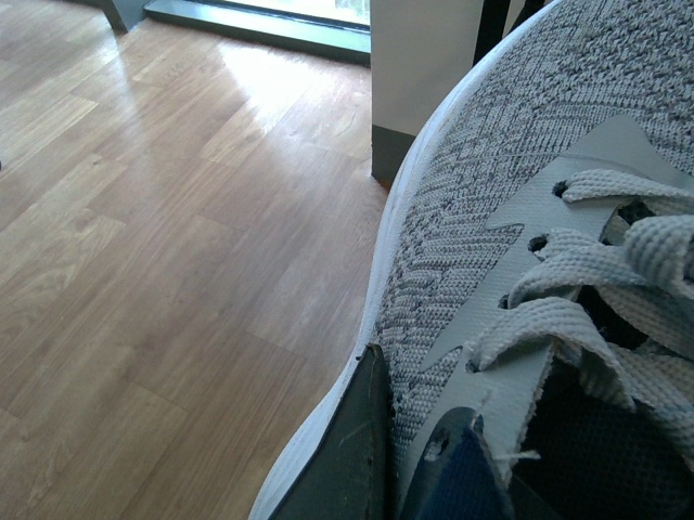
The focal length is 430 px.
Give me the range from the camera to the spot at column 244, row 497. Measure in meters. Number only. 0.525
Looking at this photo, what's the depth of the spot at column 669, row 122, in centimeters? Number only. 9.4
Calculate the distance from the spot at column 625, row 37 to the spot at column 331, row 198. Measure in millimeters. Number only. 718
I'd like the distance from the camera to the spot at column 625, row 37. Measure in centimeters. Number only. 11.2
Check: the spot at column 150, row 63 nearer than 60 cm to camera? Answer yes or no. no
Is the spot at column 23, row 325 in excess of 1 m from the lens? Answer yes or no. no
